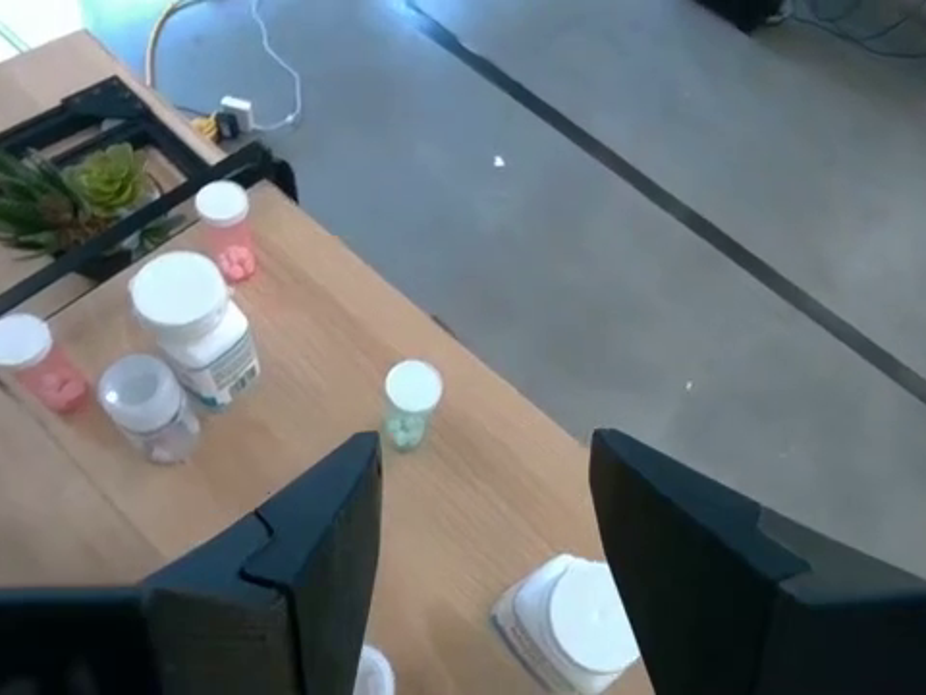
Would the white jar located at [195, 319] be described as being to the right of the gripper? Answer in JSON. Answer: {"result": false}
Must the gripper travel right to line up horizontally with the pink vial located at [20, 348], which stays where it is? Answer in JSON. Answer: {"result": false}
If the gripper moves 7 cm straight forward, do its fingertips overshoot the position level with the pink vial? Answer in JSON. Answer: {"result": false}
